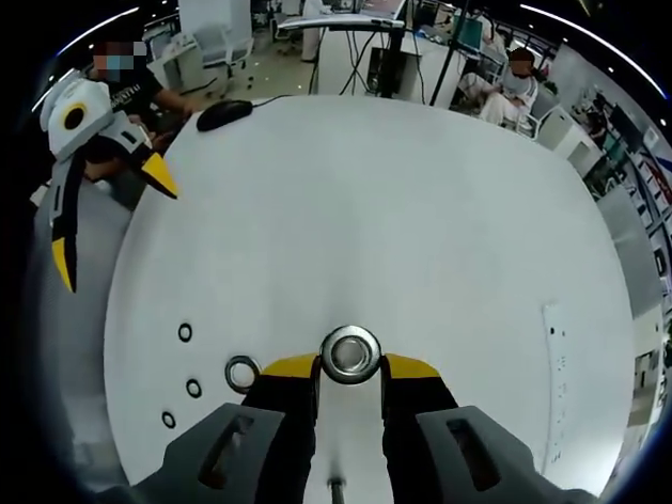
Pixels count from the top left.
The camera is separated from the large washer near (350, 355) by 5 inches.
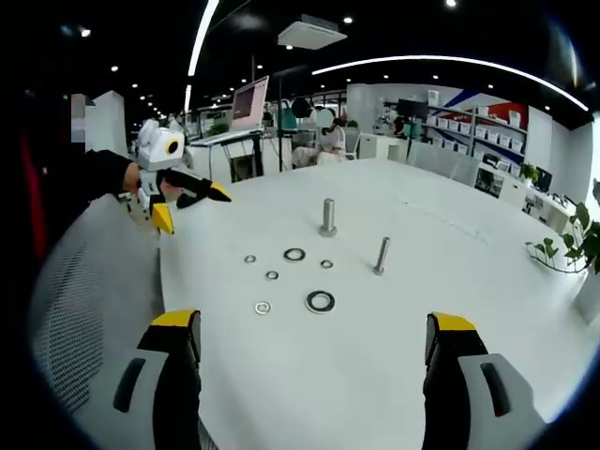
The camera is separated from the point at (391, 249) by 13 inches.
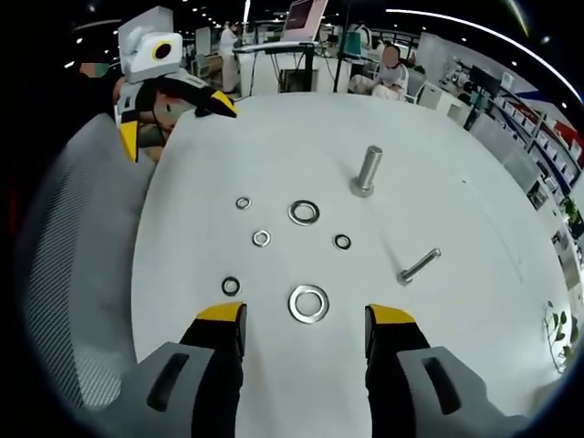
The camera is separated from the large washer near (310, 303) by 6 inches.
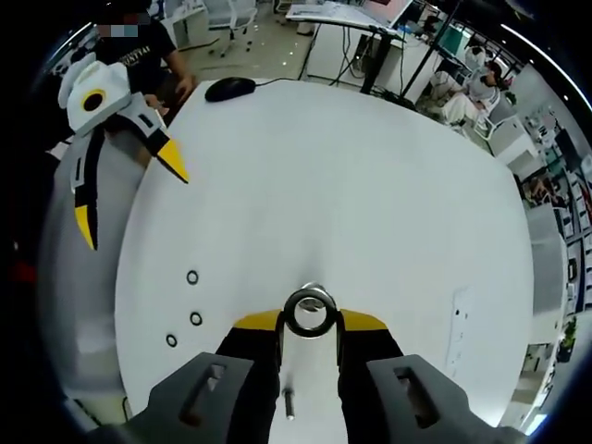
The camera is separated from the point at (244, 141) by 11 inches.
